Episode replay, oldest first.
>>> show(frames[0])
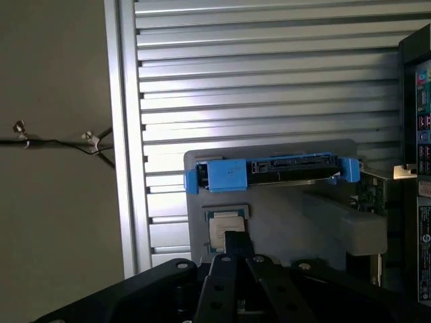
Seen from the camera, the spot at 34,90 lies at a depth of one thousand one hundred four millimetres.
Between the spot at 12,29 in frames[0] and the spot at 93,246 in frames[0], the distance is nine hundred seventy millimetres.
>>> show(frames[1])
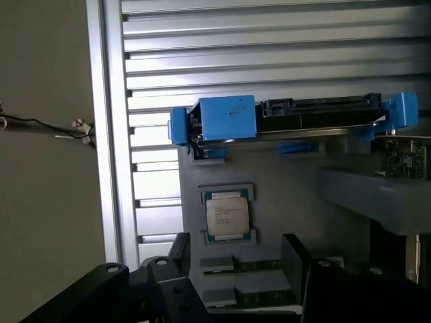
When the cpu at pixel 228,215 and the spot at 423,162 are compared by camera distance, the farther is the cpu at pixel 228,215.
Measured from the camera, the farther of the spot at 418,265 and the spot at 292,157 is the spot at 292,157.
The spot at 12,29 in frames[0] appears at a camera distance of one thousand one hundred two millimetres.
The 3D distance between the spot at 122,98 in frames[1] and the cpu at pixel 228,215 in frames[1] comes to one hundred sixty-three millimetres.
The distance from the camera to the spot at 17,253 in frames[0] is one thousand one hundred thirty-two millimetres.
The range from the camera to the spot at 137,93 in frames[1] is two hundred eighty millimetres.
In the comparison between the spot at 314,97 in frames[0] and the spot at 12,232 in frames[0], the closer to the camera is the spot at 314,97 in frames[0].
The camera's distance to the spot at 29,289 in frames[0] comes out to one thousand one hundred forty millimetres.
